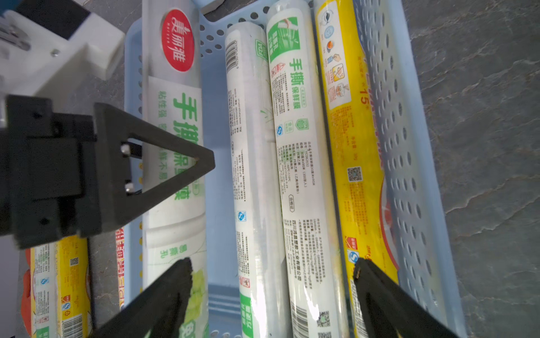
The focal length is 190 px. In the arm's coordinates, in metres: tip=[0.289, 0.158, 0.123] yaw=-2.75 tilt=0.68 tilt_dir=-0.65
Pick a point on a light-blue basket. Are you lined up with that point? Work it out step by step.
Light-blue basket: pixel (409, 147)
Where the gripper would land, going straight down: (301, 241)
Error right in the image ~ 0.071 m
Error up in the image ~ 0.063 m
Image right, in the arm's axes = (cos(yaw), sin(yaw)) = (cos(-2.75), sin(-2.75)) = (-0.924, -0.382)
Image up, in the arm's axes = (-sin(yaw), cos(yaw)) = (0.382, -0.924)
Move = error right * image right + error up * image up = 0.071 * (-0.924, -0.382) + 0.063 * (0.382, -0.924) = (-0.042, -0.085) m
Target = tip + move = (0.289, 0.158) + (-0.042, -0.085) = (0.247, 0.073) m
Length of the move = sqrt((-0.042)**2 + (-0.085)**2) = 0.095 m
Lined up (within 0.02 m)? 0.095 >= 0.02, so no
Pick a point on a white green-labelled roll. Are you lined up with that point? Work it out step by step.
White green-labelled roll: pixel (175, 88)
Where the gripper would land, going straight down: (301, 241)
Error right in the image ~ -0.086 m
Error up in the image ~ 0.112 m
Image right, in the arm's axes = (cos(yaw), sin(yaw)) = (cos(-2.75), sin(-2.75)) = (-0.924, -0.382)
Image up, in the arm's axes = (-sin(yaw), cos(yaw)) = (0.382, -0.924)
Move = error right * image right + error up * image up = -0.086 * (-0.924, -0.382) + 0.112 * (0.382, -0.924) = (0.122, -0.071) m
Target = tip + move = (0.289, 0.158) + (0.122, -0.071) = (0.411, 0.087) m
Length of the move = sqrt(0.122**2 + (-0.071)**2) = 0.141 m
Lined up (within 0.02 m)? 0.141 >= 0.02, so no
